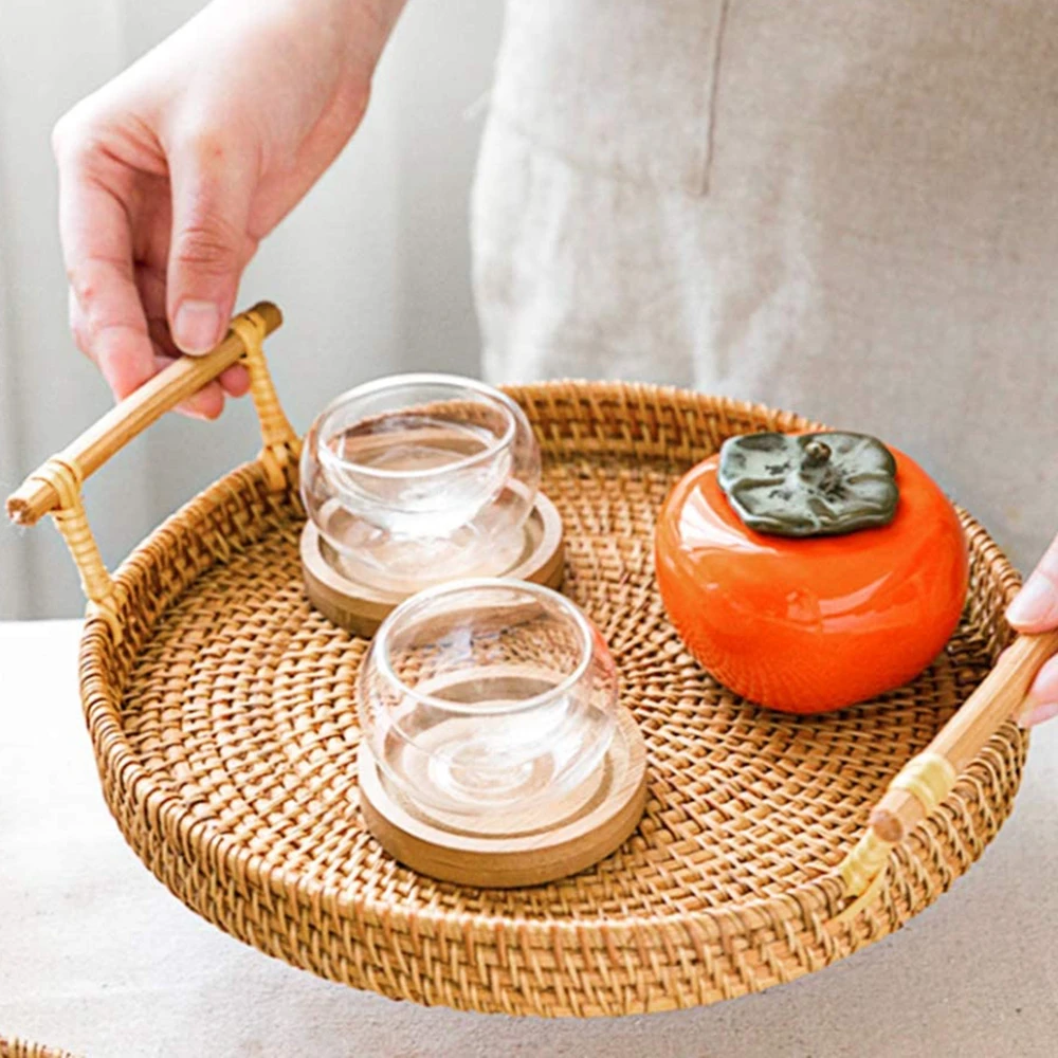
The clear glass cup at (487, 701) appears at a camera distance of 31 inches.
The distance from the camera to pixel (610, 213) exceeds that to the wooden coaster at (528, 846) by 12 inches.
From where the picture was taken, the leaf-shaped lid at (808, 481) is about 31 inches away.
